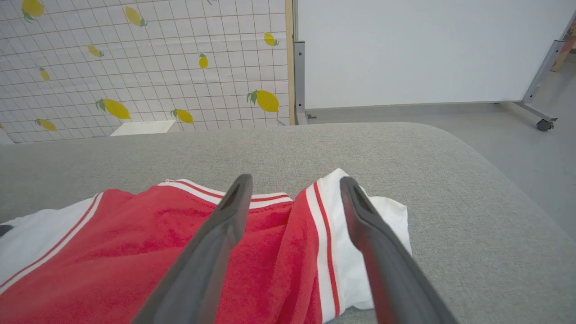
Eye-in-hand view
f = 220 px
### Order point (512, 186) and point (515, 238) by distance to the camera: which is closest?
point (515, 238)

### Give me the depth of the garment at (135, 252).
Roughly 19 cm.

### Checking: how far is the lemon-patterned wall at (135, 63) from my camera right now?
Roughly 74 cm.

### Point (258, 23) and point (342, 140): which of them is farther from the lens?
Point (258, 23) is further.

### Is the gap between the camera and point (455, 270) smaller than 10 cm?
no

